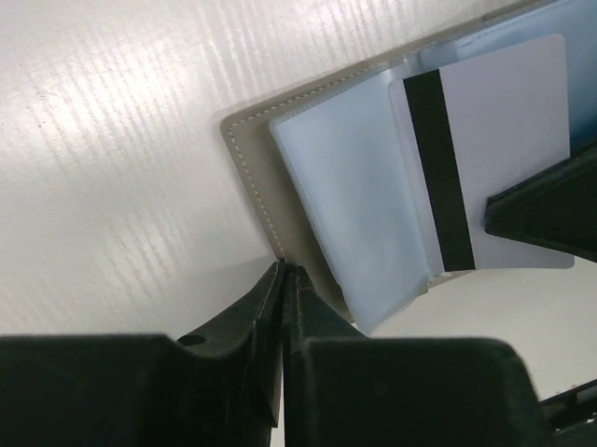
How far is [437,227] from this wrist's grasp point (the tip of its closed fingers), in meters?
0.066

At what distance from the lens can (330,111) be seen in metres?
0.130

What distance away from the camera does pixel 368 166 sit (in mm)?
139

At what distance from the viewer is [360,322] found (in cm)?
16.4

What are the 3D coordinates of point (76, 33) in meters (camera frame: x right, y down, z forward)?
(-0.072, -0.063, 0.117)

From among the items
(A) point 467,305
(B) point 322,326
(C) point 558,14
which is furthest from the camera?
(A) point 467,305

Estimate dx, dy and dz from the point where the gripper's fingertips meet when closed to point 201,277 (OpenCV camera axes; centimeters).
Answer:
(-3.5, 0.2, 0.3)

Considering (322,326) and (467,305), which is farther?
(467,305)

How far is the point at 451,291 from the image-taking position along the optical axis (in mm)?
174

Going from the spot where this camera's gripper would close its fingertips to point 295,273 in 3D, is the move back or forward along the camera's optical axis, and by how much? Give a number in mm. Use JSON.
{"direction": "back", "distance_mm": 18}

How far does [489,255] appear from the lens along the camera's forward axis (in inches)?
5.95

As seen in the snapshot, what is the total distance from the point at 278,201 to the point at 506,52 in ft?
0.303

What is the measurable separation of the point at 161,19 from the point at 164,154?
0.044 meters

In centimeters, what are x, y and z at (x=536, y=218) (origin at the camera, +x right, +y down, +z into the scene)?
(8.4, -0.3, 12.9)

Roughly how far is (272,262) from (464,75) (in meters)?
0.100

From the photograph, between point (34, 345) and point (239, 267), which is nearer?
point (34, 345)

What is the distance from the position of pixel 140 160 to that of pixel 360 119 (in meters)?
0.082

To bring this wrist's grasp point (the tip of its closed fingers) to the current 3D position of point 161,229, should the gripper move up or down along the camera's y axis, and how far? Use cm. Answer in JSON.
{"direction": "up", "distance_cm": 1.8}

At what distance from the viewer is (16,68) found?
11.8cm

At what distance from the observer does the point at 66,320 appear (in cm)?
15.0

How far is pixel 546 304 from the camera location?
186mm

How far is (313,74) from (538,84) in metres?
0.075

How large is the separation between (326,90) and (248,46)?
31 mm

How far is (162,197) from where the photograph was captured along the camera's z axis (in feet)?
0.455

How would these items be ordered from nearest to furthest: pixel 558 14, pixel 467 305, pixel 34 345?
1. pixel 34 345
2. pixel 558 14
3. pixel 467 305

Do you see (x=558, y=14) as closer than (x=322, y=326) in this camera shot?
No

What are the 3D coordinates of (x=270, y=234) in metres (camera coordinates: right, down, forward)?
(-0.012, 0.003, 0.149)
